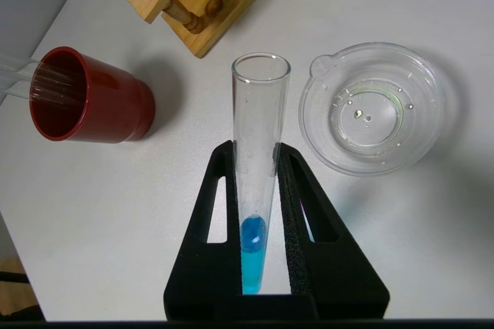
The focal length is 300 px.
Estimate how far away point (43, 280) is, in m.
0.407
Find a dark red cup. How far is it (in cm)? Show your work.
Location: (112, 118)
Edges: (90, 141), (94, 59)
Size in the image = sqrt((94 - 90)^2 + (141 - 59)^2) = 82 px
Actual size ≈ 7.3 cm
Distance from the camera = focal length * actual size / size in the image = 300 * 7.3 / 82 = 26.7 cm
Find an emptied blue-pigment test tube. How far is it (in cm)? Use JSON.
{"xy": [256, 182], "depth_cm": 12.3}
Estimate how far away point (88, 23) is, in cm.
37.3
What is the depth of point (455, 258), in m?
0.206
